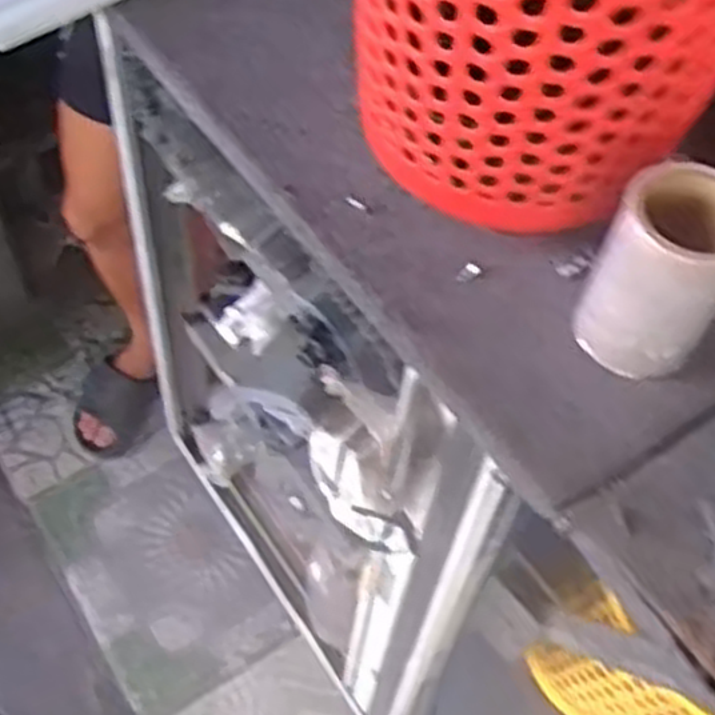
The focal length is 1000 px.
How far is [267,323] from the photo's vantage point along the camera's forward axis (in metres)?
1.107

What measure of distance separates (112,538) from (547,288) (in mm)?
1075

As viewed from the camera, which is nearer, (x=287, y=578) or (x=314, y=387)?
(x=314, y=387)

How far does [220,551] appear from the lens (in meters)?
1.501

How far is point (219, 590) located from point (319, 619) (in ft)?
0.739

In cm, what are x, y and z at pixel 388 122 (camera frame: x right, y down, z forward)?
(1.7, -13.2, 55.9)

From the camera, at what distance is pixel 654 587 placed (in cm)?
49.2

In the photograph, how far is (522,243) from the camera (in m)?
0.589

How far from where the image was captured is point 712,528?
0.498 meters

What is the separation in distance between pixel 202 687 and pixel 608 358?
3.428 ft

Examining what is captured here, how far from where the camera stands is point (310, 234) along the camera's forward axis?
594mm

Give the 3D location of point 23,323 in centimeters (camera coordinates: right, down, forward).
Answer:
(-55.1, -5.4, 159.8)

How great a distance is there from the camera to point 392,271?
1.889 ft

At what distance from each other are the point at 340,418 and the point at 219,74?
45.1 cm

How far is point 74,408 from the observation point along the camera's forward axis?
1567mm

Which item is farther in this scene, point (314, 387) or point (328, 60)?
point (314, 387)

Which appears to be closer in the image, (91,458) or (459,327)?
(459,327)

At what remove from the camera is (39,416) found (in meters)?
1.549

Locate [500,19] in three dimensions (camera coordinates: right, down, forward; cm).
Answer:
(6.3, -15.0, 44.4)

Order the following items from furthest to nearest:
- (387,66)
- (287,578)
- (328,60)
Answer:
(287,578) → (328,60) → (387,66)

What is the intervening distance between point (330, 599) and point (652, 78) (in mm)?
934

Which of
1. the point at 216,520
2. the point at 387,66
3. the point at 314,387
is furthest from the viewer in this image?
the point at 216,520

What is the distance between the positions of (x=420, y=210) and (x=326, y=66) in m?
0.140
